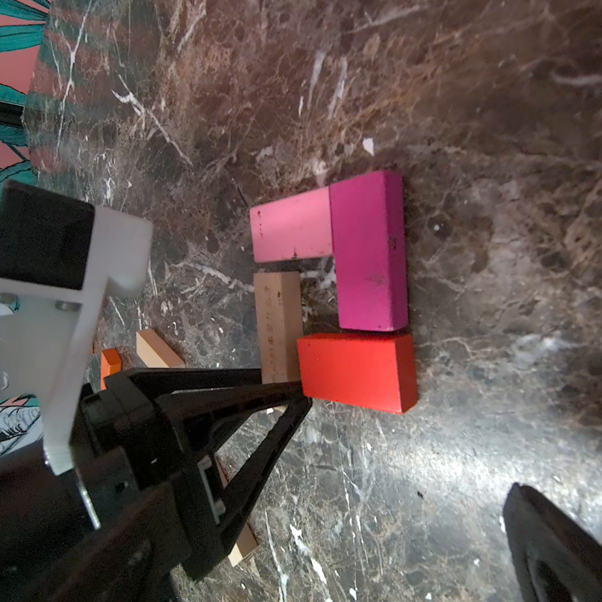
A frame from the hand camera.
Q1. Q: in the end effector's frame, how should the end effector translate to align with the magenta block at (364,197), in millimetres?
A1. 11 to the right, then 64 up

Q2. gripper pushed 130 mm where it points... still short of the plain tan wooden block at (154,352)? Yes or no?
A2. yes

Q3. How far forward must the end effector still travel before its fingertips come level with the magenta block at (364,197), in millimetres?
A3. 80

Q4. What is the projected distance from the fingertips to the red block at (358,368) along the approach direction, in millimetres?
A4. 62

Q5. If I wanted my jaws lined up with the red block at (358,368), how far would I slide sideways, in millimetres?
A5. 9 to the right

